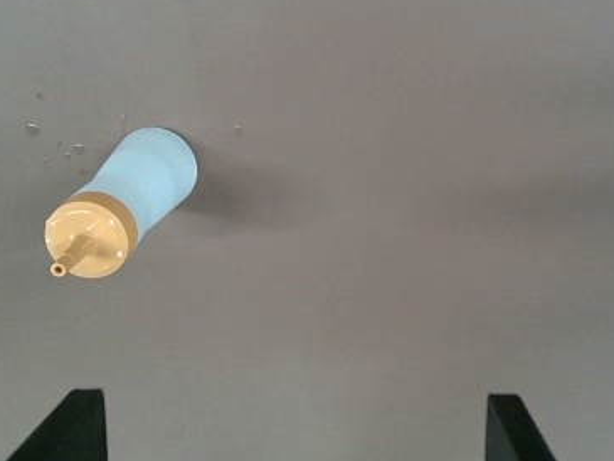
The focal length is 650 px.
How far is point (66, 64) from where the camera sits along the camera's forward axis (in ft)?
1.756

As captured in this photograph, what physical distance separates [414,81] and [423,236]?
0.452 ft

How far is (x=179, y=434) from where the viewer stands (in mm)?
673

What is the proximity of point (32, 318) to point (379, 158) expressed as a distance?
35.7 centimetres

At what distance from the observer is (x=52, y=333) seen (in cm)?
63.6

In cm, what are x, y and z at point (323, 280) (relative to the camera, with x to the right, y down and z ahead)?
(1.6, 4.4, 59.6)

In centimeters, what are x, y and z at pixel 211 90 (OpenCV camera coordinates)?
(-7.9, -11.7, 53.5)

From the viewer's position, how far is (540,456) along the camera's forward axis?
0.121 metres

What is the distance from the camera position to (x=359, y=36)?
20.05 inches

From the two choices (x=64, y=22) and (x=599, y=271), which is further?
(x=599, y=271)

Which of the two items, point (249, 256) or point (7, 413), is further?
point (7, 413)

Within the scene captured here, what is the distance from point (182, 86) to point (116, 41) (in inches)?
2.49

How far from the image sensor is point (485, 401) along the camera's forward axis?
0.636m

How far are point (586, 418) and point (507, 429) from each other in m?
0.572

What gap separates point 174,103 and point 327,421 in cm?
34.0

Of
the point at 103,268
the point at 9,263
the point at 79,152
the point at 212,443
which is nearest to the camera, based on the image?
the point at 103,268

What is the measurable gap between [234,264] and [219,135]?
0.120 metres

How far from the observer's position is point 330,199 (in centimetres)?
56.5

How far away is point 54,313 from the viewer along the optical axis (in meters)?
0.628

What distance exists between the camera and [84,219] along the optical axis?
41.1 centimetres

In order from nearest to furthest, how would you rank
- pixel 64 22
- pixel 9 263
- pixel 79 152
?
pixel 64 22 → pixel 79 152 → pixel 9 263

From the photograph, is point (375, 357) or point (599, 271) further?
point (375, 357)

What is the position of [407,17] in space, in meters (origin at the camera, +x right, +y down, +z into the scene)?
(0.080, -0.169, 0.501)
